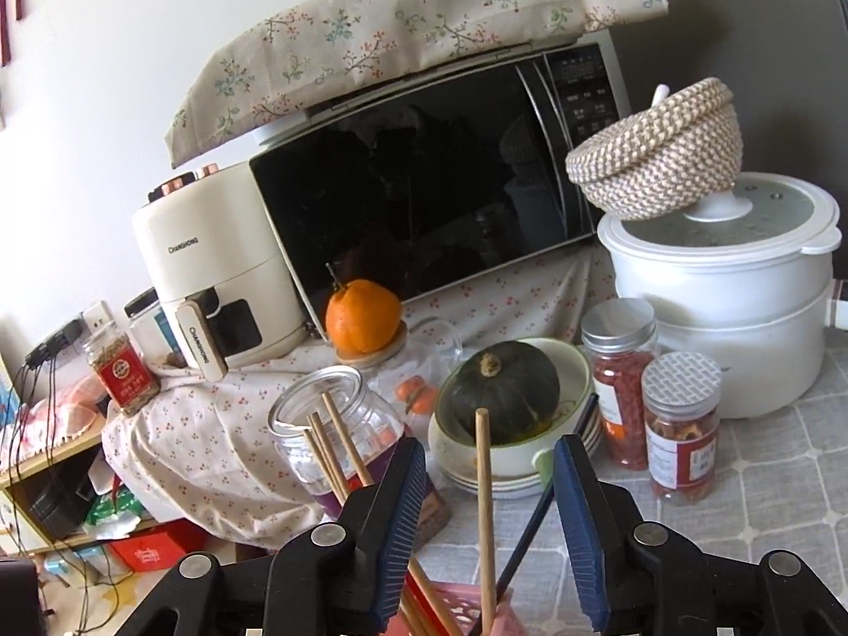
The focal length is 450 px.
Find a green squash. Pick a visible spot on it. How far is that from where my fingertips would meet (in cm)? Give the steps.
Where the fingertips would meet: at (493, 449), depth: about 12.9 cm
Green squash: at (510, 379), depth: about 38.4 cm
Forward = object depth - fingertip depth = 38.4 - 12.9 = 25.5 cm
Right of the fingertips: about 1.7 cm
Down from the fingertips: about 1.0 cm
Distance = sqrt(forward^2 + right^2 + down^2) = sqrt(25.5^2 + 1.7^2 + 1.0^2) = 25.6 cm
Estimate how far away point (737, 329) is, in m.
0.319
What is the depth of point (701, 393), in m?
0.276
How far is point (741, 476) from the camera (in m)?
0.326
